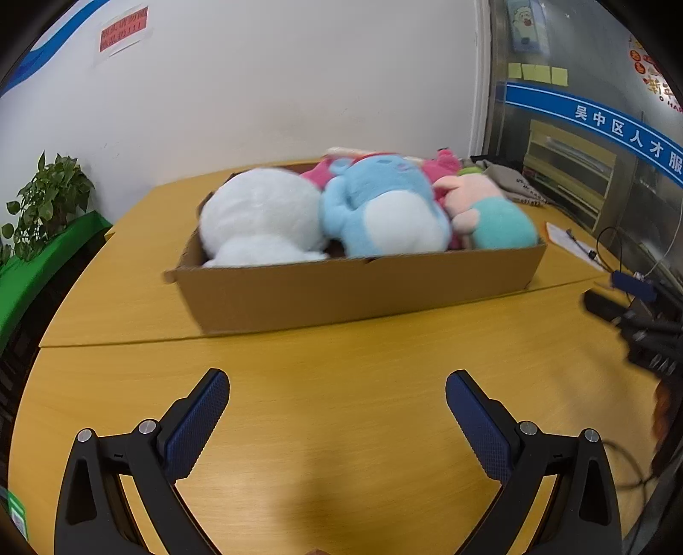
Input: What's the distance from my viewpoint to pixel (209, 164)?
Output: 86.5 cm
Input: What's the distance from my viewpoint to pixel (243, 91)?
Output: 69.4 cm
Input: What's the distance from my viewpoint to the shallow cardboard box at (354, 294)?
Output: 25.2 cm
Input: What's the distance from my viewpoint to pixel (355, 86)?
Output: 71.8 cm
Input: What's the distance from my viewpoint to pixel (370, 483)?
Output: 15.5 cm
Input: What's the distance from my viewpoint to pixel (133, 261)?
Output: 37.5 cm
